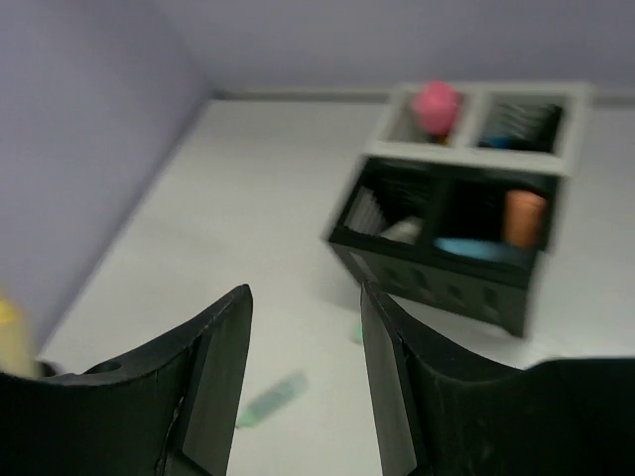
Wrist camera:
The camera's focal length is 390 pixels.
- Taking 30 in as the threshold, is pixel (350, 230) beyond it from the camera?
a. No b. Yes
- a. No
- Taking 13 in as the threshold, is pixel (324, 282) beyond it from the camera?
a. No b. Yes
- b. Yes
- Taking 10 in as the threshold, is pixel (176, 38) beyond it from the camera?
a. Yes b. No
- a. Yes
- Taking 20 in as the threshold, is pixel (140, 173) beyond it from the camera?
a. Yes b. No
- a. Yes
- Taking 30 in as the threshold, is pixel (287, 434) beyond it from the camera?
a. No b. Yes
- a. No
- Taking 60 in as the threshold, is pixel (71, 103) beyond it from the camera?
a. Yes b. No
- b. No
